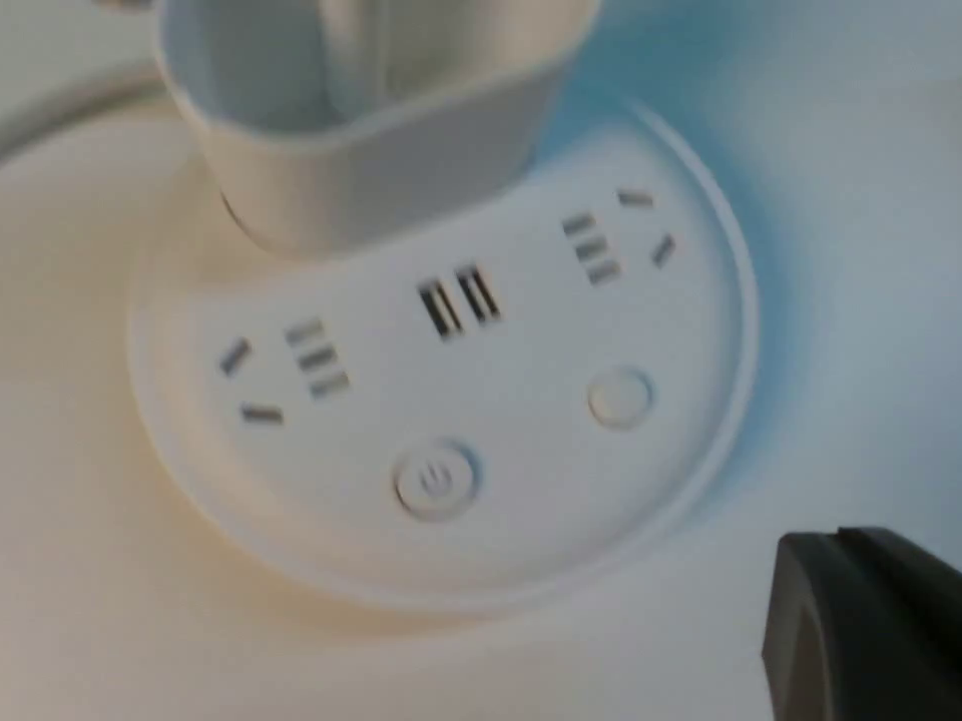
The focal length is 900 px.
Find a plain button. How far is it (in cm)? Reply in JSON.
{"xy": [618, 398], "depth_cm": 18.5}
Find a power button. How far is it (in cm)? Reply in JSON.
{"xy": [435, 481], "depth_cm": 17.8}
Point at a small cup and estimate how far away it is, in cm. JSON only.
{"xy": [352, 131], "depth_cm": 13.4}
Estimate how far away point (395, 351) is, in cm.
18.2
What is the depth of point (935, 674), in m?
0.088
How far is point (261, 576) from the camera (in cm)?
20.0
